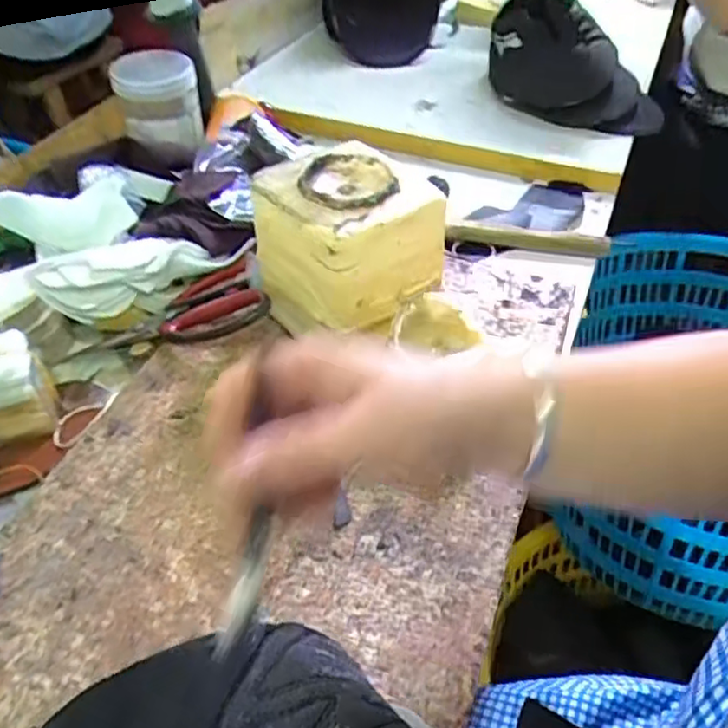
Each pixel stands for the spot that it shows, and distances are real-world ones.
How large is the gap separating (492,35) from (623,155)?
261 mm

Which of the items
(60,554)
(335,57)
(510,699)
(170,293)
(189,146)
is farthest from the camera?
(335,57)

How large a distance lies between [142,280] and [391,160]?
0.364 meters

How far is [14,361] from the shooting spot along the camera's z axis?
1.497ft

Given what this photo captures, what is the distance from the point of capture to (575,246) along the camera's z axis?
64.6 centimetres

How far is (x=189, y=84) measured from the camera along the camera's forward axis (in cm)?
73.0

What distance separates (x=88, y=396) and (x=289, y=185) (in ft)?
0.771

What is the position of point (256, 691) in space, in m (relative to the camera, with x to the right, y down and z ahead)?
(-0.048, 0.148, 0.295)

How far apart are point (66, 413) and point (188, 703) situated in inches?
11.03

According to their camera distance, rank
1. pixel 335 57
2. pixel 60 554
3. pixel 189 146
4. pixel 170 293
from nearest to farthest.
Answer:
1. pixel 60 554
2. pixel 170 293
3. pixel 189 146
4. pixel 335 57

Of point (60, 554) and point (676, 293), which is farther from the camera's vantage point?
point (676, 293)

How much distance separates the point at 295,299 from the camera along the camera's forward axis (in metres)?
0.498

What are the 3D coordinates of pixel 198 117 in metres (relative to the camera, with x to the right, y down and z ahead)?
(-0.190, -0.282, 0.748)

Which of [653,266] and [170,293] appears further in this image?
[653,266]

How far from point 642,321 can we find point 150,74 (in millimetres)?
876

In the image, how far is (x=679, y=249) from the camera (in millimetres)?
1070

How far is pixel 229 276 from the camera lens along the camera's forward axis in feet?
1.902

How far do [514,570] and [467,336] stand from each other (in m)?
0.559

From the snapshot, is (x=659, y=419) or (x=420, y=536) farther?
(x=420, y=536)

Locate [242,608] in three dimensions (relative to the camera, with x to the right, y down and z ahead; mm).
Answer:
(-48, 97, 259)

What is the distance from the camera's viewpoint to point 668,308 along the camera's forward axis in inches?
44.30

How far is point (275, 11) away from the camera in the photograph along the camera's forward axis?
92.3 cm

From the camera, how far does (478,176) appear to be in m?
0.760
